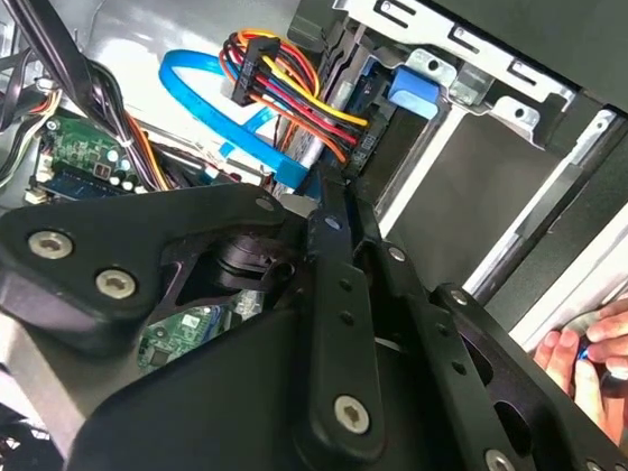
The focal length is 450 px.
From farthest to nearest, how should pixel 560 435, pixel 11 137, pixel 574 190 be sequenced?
pixel 11 137, pixel 574 190, pixel 560 435

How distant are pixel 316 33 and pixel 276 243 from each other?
0.213 feet

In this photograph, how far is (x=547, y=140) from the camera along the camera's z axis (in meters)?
0.149

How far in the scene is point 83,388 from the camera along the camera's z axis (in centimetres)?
6.2

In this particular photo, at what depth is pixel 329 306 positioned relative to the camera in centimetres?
8.2

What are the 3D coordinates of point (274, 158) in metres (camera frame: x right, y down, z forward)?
(-0.014, -0.027, 0.156)

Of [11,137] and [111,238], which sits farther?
[11,137]

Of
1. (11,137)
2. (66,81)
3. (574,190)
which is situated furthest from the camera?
(11,137)

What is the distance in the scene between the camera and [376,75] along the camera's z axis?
156mm

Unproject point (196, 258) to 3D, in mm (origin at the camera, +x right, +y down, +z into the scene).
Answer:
(-26, 5, 98)

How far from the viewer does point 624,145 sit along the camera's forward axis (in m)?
0.144

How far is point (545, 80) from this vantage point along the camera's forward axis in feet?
0.451

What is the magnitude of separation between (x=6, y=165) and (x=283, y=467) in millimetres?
327

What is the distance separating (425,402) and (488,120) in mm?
208

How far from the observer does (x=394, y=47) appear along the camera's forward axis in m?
0.148

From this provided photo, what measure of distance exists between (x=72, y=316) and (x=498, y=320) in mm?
161

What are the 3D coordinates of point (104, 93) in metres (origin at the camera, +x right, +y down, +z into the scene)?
(-0.107, -0.073, 0.223)

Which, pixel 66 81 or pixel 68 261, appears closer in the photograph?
pixel 68 261

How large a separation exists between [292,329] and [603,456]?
0.205ft

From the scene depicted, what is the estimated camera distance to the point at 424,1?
0.125 m

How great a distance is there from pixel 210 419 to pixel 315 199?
3.26 inches

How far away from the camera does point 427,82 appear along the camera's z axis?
150 millimetres

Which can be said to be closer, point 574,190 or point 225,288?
point 225,288
